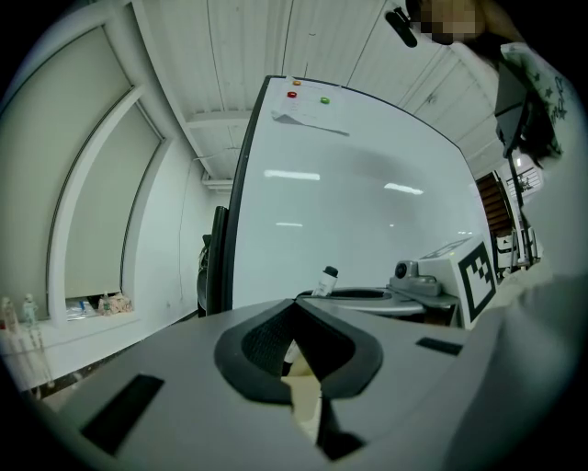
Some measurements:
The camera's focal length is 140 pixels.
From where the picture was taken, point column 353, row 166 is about 28 centimeters away.
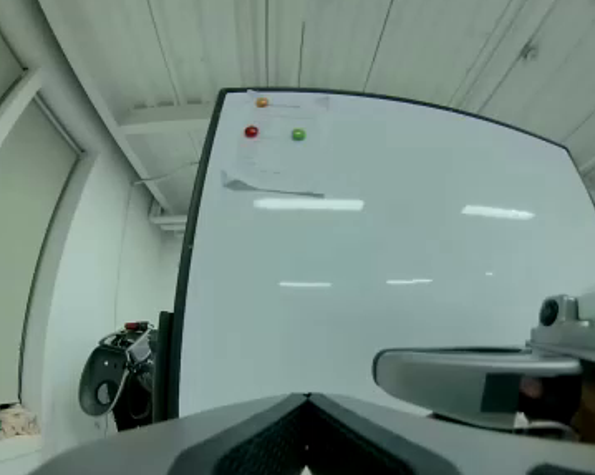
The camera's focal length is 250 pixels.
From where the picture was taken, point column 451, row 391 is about 9 centimeters away.
